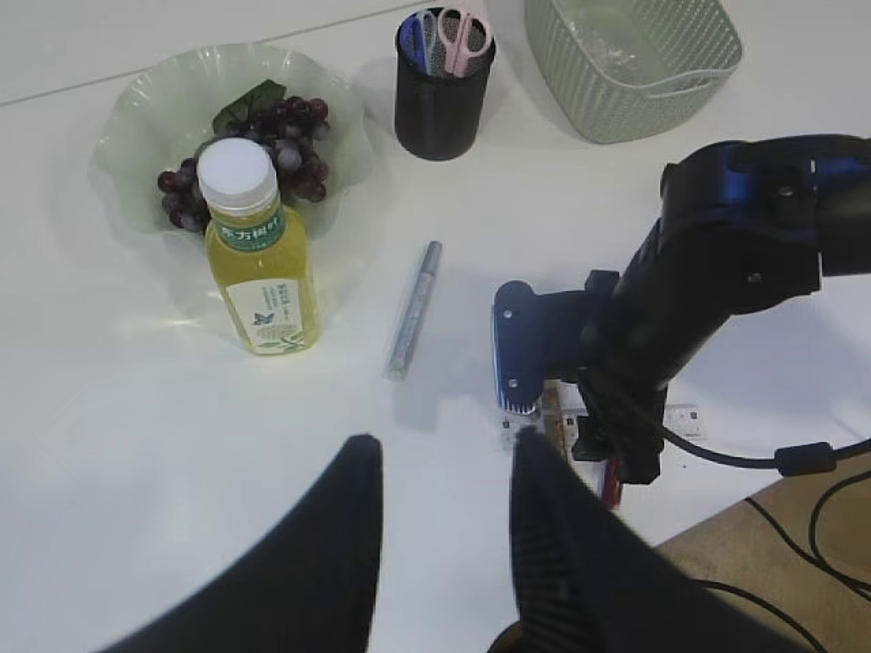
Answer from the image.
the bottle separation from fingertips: 31.2 cm
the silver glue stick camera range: 54.7 cm
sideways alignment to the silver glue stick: Left: 2.5 cm
